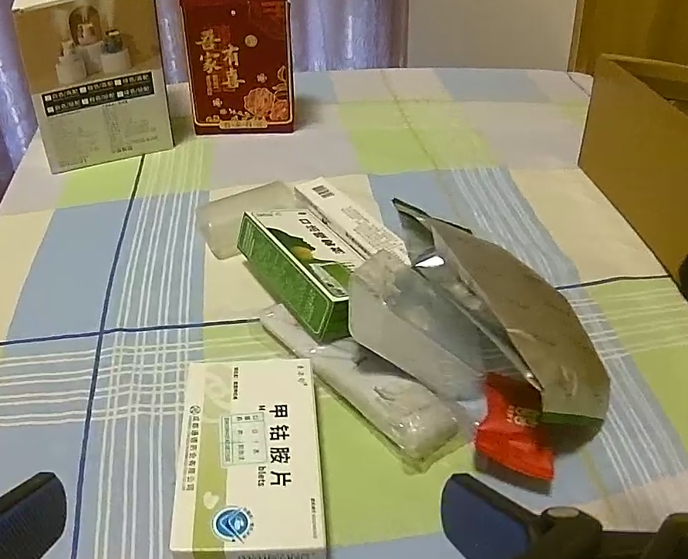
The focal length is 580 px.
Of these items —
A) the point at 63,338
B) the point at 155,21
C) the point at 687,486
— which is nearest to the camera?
the point at 687,486

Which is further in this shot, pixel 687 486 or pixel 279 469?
pixel 687 486

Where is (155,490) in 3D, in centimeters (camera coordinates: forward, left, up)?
(27.6, 9.8, -11.1)

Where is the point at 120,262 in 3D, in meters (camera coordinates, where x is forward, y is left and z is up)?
(0.423, 0.172, 0.015)

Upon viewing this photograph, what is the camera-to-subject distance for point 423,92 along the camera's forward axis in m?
0.697

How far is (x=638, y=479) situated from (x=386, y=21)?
149.9 cm

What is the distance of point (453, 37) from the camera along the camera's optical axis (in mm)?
1234

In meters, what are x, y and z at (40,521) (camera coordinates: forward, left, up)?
(0.106, 0.066, -0.053)

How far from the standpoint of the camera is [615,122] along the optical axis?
49.1 centimetres

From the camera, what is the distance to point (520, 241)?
46.2cm

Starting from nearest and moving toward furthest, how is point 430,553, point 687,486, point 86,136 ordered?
point 430,553 < point 687,486 < point 86,136

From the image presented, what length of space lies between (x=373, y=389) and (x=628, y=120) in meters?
0.357

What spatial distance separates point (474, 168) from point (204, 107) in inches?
11.03

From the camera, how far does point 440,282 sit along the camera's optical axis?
33.4cm

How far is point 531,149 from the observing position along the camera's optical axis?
0.594m

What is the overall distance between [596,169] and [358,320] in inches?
14.01

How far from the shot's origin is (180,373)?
342 millimetres

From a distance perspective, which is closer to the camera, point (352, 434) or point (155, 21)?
point (352, 434)

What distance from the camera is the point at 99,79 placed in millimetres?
486

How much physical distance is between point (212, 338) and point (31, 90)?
31.8 centimetres

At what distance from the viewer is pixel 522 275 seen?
13.91 inches

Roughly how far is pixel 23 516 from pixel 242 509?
6.23 inches
